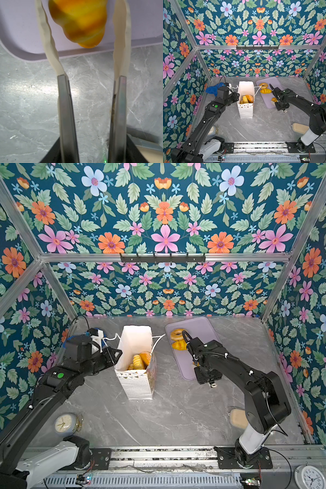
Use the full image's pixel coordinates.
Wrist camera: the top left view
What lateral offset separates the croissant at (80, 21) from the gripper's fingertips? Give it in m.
left: 0.012 m
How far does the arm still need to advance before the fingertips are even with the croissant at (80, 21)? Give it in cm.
4.9 cm
